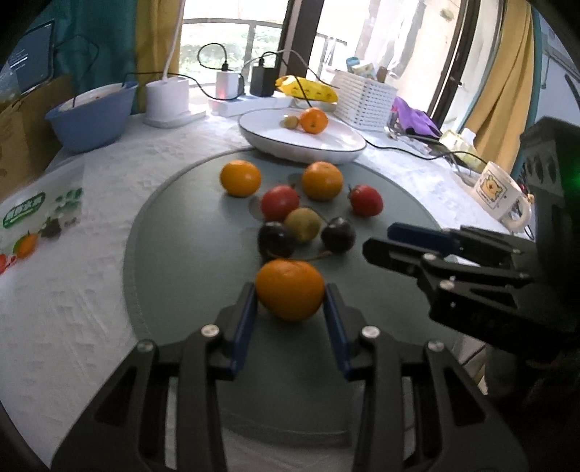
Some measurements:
the spot at pixel 334,204 camera depth: 21.2 cm
the spot at pixel 158,321 depth (from camera): 10.7 cm
camera depth of the spot at pixel 355,338: 7.6 cm
depth to the spot at pixel 140,351: 6.1 cm
